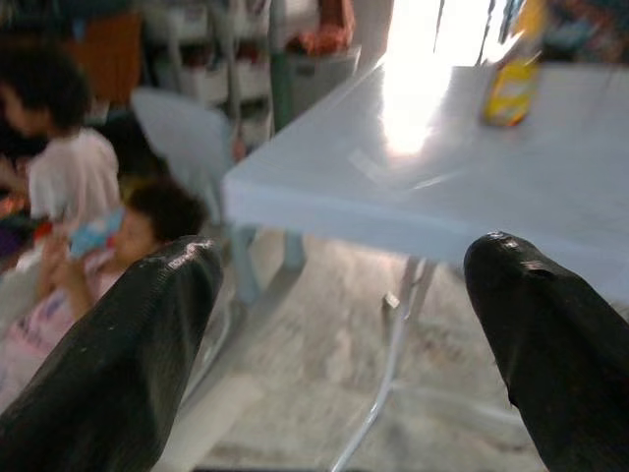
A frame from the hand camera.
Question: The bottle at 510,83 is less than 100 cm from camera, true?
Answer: yes

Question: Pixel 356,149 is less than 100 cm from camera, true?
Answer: yes

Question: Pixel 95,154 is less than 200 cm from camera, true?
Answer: yes

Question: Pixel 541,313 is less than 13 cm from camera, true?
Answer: yes

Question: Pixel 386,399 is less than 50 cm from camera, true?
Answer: no

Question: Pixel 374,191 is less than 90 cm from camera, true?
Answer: yes

